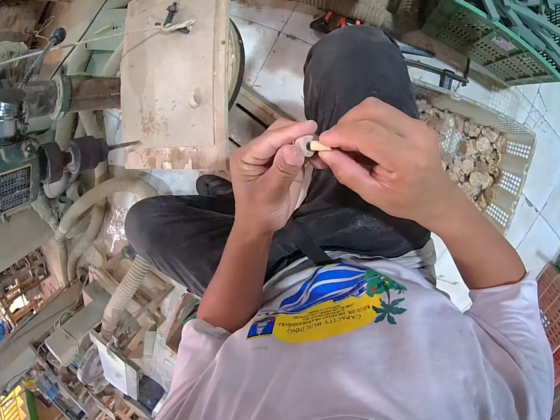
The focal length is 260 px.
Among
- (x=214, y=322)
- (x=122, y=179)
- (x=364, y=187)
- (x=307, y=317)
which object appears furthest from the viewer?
(x=122, y=179)

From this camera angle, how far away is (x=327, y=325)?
0.263 metres

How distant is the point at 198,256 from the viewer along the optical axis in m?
0.470

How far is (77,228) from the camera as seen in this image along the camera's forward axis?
1.318 metres

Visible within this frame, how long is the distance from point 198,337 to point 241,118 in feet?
2.282

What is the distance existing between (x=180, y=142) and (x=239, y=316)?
0.968ft

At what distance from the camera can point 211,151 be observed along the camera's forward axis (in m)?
0.400

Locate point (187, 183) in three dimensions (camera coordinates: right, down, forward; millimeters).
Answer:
(-388, -108, 1041)

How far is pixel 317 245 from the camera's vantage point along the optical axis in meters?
0.381

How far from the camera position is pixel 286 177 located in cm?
23.3

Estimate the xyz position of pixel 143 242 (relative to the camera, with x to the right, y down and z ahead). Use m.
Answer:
(-0.282, 0.068, 0.482)

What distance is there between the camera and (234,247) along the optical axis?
29.9 cm

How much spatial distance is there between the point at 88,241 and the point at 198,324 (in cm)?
154.3

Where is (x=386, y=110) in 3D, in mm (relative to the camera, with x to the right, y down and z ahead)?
(78, -73, 172)

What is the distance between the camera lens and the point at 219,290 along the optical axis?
334 mm

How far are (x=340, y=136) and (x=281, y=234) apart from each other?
259mm

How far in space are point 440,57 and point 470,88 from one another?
143mm

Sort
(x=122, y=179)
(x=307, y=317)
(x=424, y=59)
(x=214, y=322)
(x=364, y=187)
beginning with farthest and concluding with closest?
(x=122, y=179), (x=424, y=59), (x=214, y=322), (x=307, y=317), (x=364, y=187)

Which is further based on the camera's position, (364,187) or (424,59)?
(424,59)

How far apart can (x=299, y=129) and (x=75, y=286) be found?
2.294 m

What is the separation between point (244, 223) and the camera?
274mm
